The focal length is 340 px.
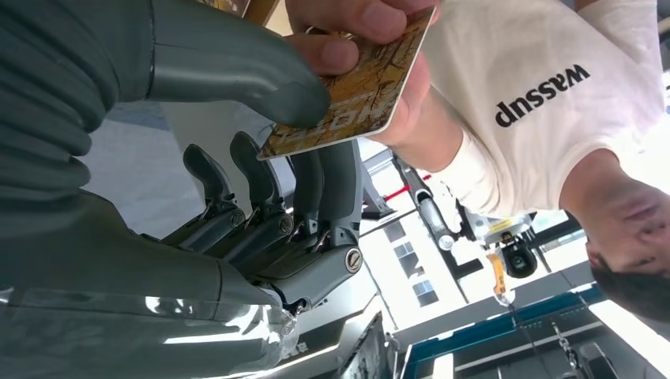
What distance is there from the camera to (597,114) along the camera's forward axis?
53.5 cm

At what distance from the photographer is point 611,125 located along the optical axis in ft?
1.754

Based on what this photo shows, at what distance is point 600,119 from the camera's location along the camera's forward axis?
21.04 inches

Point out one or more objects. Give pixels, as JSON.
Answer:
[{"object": "card", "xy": [355, 87]}]
